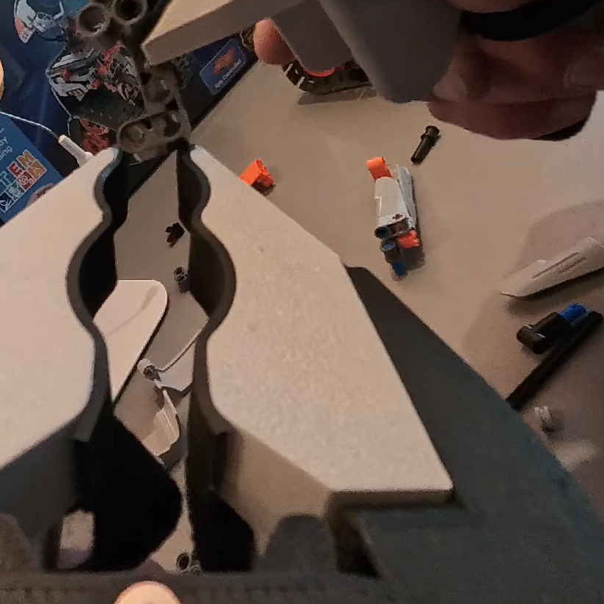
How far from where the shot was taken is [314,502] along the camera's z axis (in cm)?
6.9

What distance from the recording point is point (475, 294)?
275 millimetres

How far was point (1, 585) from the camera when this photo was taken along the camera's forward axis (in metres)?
0.05

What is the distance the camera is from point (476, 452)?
0.253ft

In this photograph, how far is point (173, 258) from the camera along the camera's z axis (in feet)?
1.29

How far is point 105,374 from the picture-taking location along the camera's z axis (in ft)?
0.24

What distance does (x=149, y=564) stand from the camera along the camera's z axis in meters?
0.25
